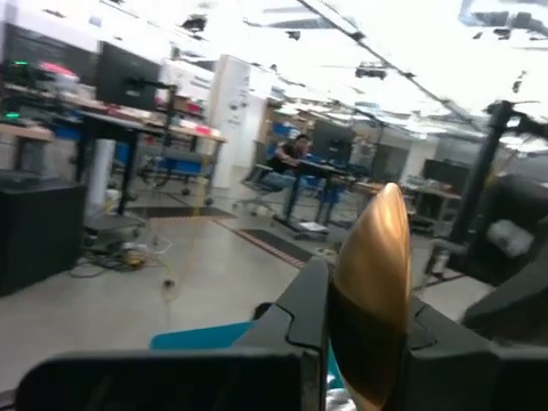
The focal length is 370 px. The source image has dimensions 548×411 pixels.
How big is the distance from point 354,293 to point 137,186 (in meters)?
3.923

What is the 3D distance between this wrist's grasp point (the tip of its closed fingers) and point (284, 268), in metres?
3.433

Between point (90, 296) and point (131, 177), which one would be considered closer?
point (90, 296)

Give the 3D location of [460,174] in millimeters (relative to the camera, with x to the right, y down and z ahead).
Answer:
(2772, -467, 5258)

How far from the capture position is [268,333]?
63 millimetres

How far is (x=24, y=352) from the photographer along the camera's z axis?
1670 mm

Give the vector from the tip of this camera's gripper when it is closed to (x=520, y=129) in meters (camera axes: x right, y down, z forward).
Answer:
(0.610, -0.215, 0.782)

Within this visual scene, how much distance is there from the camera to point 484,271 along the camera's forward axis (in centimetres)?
21.2

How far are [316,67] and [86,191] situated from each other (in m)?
4.131

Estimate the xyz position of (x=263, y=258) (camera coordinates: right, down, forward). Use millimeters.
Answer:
(-98, 520, 3640)

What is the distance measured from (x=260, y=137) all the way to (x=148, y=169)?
2634 millimetres

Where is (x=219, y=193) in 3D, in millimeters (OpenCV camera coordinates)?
(-821, -184, 5802)

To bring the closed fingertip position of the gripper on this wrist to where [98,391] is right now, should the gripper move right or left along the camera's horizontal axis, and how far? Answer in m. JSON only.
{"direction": "left", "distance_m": 0.037}

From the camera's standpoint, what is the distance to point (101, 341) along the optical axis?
6.078 feet

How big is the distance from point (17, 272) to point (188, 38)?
4.643 metres

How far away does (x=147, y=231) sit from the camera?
359.7cm

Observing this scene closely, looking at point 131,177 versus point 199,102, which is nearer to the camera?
point 131,177

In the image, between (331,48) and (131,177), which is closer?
(131,177)

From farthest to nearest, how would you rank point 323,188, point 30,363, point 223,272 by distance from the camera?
point 323,188
point 223,272
point 30,363

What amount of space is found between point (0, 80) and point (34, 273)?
1495mm

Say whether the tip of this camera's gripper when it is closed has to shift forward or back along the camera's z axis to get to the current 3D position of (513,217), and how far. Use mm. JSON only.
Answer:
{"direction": "forward", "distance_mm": 78}

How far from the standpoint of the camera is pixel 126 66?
9.696 feet

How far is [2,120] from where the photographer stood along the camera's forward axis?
236.1 cm

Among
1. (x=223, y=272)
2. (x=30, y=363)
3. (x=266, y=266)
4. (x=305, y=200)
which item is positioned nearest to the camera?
(x=30, y=363)

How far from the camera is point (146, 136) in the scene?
344.0 centimetres

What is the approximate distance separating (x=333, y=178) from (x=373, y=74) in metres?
1.907

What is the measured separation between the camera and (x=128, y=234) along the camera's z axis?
3.321 metres
